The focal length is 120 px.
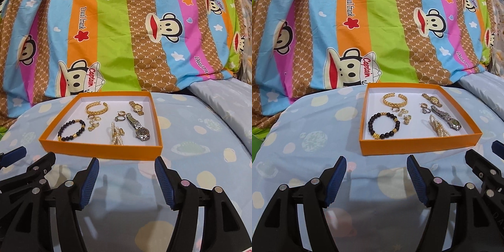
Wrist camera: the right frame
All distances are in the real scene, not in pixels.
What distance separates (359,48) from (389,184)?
449 mm

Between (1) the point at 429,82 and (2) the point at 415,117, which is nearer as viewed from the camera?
(2) the point at 415,117

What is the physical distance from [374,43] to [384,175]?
0.45 m

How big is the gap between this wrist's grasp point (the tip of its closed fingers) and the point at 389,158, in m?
0.04

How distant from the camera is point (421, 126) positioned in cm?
21.3

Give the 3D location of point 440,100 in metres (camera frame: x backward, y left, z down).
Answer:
(-0.287, -0.171, -0.070)

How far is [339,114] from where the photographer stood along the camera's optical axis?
247mm

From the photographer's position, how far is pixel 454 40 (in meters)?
0.43

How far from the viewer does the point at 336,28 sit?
0.33 metres

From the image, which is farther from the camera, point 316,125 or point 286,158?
point 316,125

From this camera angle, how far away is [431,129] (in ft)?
0.67

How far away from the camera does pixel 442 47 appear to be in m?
0.42

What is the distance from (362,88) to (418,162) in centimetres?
26.9

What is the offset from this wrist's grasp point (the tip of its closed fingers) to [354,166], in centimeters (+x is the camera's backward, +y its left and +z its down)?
(-2.4, 2.9, 2.1)

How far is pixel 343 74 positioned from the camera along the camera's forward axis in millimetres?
376

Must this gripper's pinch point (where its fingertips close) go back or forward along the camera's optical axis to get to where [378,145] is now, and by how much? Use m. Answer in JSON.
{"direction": "forward", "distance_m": 0.025}

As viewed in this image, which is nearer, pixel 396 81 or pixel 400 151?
pixel 400 151

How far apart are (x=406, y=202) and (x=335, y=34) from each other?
1.723ft

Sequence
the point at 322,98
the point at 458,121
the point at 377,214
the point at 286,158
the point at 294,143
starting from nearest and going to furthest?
the point at 377,214, the point at 286,158, the point at 294,143, the point at 458,121, the point at 322,98

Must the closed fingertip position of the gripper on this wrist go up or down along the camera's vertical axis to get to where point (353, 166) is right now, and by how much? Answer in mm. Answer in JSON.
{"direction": "down", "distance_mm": 21}

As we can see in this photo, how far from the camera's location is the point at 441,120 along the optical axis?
0.736 ft

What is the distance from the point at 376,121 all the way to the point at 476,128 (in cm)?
19.5

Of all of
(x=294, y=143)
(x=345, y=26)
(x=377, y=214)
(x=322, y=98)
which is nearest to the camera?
(x=377, y=214)

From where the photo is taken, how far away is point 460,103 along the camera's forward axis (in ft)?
0.92

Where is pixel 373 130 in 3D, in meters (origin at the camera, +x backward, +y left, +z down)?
(-0.209, 0.007, 0.007)

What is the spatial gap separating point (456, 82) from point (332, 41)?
51.4 centimetres

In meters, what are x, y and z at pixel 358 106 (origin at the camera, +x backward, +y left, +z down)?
(-0.270, 0.044, -0.046)
